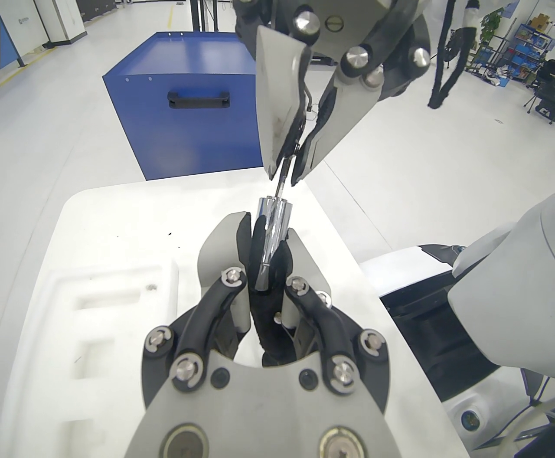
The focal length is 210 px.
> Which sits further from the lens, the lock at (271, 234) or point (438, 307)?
point (438, 307)
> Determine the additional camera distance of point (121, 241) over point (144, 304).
~10.3 cm
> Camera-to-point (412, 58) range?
~8.5 cm
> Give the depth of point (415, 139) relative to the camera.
~212.6 cm
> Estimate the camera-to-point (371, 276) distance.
~70.1 cm
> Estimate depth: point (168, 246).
~41.6 cm
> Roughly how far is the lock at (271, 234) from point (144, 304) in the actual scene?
~29.2 cm
